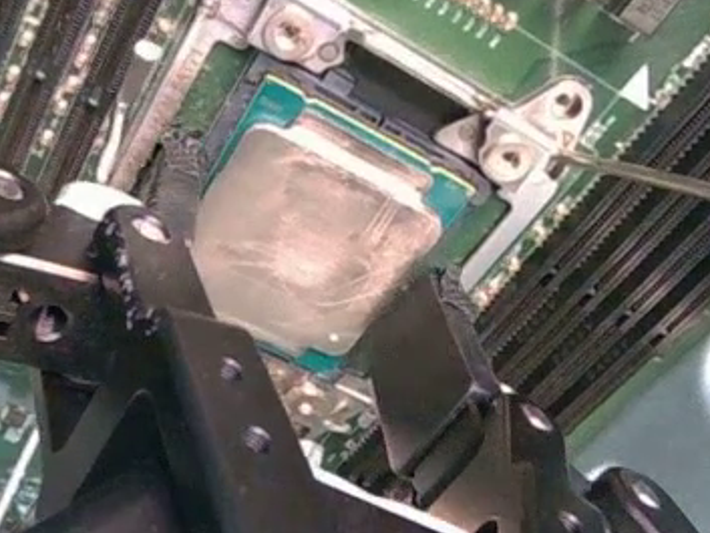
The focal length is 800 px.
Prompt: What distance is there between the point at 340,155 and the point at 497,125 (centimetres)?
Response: About 2.8 centimetres

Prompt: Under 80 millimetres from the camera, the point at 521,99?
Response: No

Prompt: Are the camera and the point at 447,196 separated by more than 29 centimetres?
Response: No

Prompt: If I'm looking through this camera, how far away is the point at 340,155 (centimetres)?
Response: About 14.6 centimetres

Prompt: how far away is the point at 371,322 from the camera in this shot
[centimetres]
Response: About 16.3 centimetres

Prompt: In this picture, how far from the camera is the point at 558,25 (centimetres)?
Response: About 14.4 centimetres

